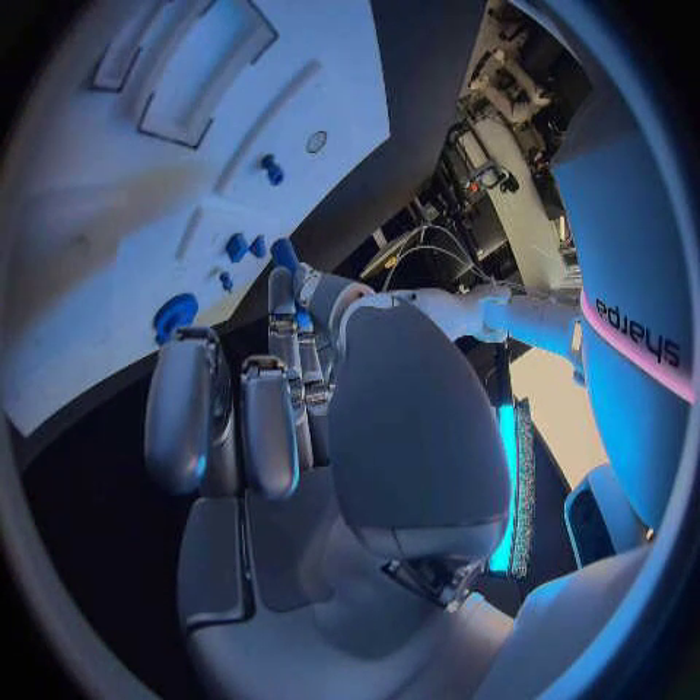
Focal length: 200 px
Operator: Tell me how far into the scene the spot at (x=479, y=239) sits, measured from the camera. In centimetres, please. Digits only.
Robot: 113.4
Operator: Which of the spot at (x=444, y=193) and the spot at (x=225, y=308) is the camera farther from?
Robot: spot at (x=444, y=193)
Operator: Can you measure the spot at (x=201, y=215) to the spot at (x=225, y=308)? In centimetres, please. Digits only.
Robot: 21.8
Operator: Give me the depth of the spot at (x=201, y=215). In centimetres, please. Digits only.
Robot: 12.7
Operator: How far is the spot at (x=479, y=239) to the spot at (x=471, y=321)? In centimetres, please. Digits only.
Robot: 117.1
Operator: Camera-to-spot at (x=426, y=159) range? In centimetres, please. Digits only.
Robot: 33.3
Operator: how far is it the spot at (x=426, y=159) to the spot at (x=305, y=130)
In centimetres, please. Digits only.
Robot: 35.0
